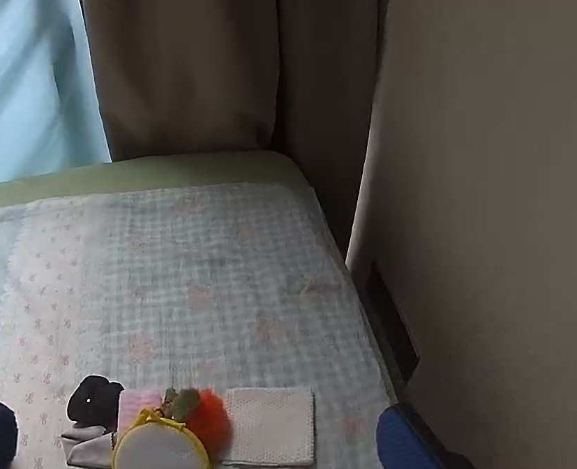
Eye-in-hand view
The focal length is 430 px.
Input: Which is nearer in depth, the spot at (291, 191) or the spot at (522, 36)?
Output: spot at (522, 36)
Input: Looking at this photo, is the spot at (213, 218) farther from the camera than the spot at (462, 160)?
Output: yep
Input: Which of these two is further from the camera: the spot at (324, 106), the spot at (187, 359)?
Output: spot at (324, 106)
Input: I'm wondering how far the spot at (187, 359) is from the spot at (522, 36). [m]
Output: 0.587
